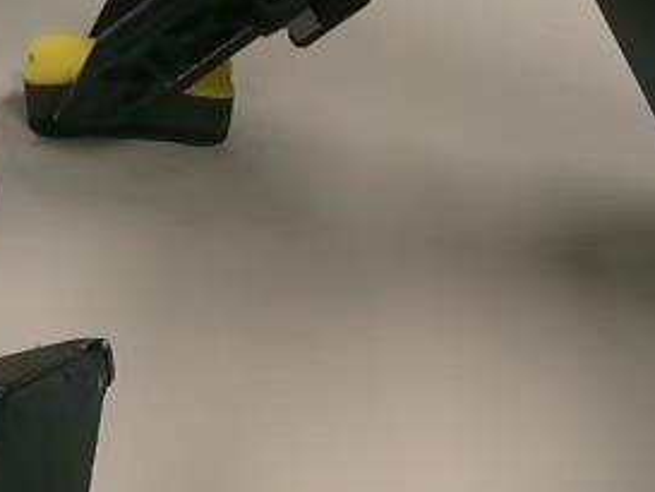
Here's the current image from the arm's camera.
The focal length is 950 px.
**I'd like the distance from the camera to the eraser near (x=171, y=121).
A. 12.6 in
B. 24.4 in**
A.

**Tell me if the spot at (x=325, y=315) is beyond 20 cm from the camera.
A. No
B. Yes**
B.

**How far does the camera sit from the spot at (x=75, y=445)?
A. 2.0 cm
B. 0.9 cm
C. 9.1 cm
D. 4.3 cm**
C.

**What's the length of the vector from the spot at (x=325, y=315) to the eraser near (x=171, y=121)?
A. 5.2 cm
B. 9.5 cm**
B.

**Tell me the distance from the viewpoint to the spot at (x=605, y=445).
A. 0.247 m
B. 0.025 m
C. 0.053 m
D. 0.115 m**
A.

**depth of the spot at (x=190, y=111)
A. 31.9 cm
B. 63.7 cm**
A.

